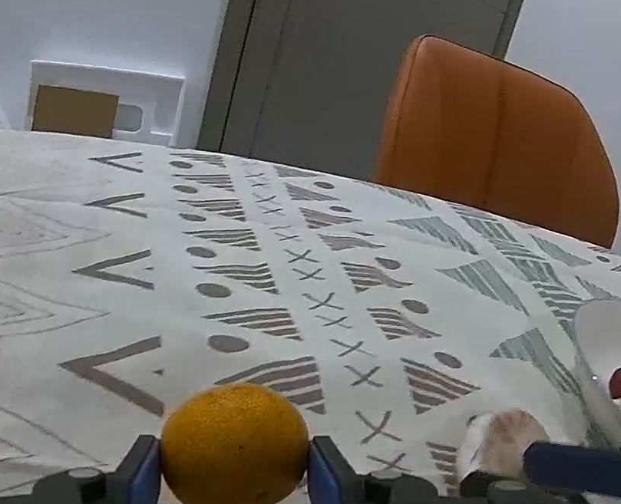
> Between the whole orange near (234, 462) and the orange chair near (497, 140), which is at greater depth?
the orange chair
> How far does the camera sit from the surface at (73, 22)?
1.444 metres
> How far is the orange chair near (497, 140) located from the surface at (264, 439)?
0.798 metres
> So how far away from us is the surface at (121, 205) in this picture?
0.360 metres
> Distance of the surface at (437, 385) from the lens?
0.275 metres
